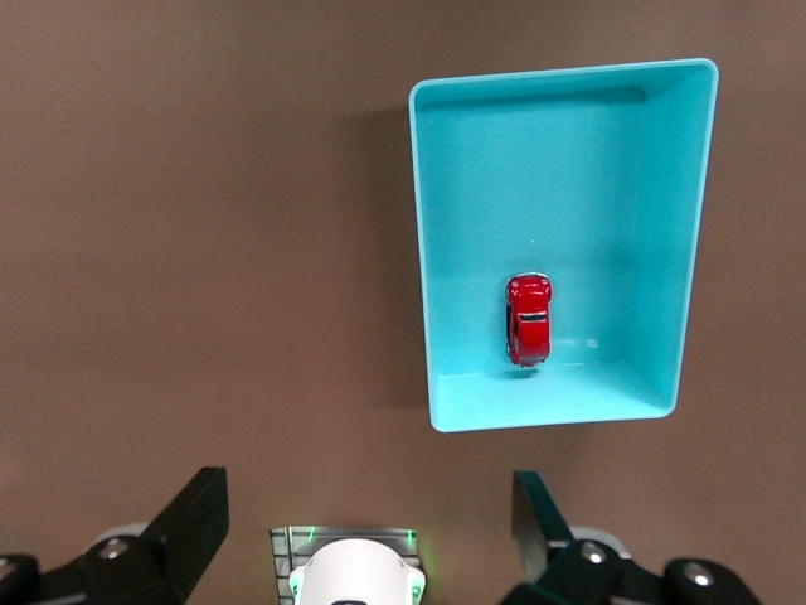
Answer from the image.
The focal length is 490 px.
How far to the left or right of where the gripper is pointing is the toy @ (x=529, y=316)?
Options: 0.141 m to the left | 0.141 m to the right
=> 0.141 m to the right
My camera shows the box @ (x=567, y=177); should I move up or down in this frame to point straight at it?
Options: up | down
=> up
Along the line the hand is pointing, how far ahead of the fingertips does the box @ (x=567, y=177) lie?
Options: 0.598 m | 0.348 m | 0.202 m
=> 0.348 m
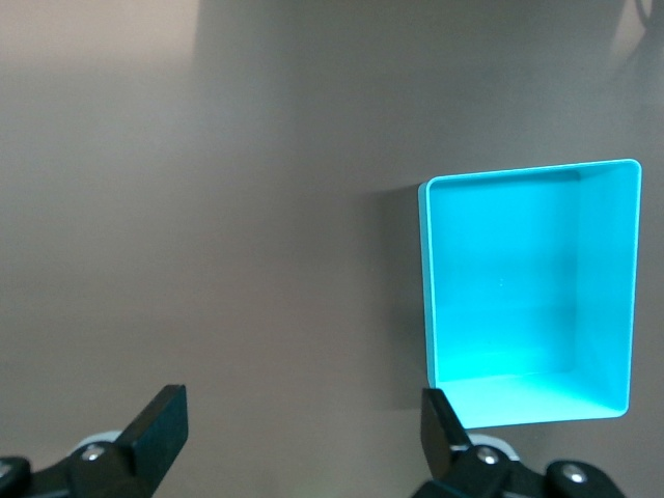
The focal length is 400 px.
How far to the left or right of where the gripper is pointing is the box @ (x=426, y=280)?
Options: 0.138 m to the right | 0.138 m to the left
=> 0.138 m to the right
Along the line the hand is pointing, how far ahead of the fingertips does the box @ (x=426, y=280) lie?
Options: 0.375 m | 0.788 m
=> 0.375 m
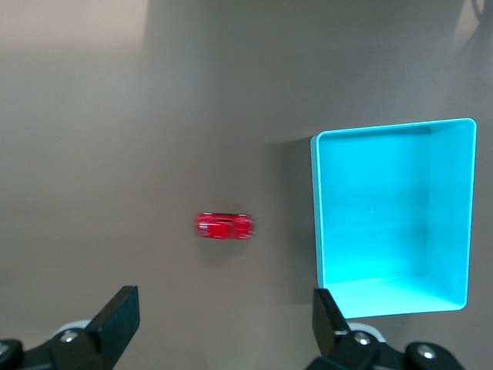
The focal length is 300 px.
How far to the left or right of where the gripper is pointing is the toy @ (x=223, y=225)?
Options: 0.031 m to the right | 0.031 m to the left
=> 0.031 m to the left
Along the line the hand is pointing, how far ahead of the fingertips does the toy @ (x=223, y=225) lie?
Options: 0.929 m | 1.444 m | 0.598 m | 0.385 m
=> 0.385 m
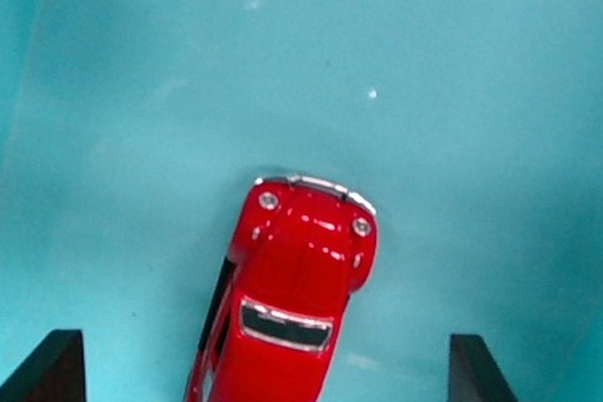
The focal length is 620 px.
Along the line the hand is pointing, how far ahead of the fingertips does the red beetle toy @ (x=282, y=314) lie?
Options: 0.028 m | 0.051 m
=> 0.028 m
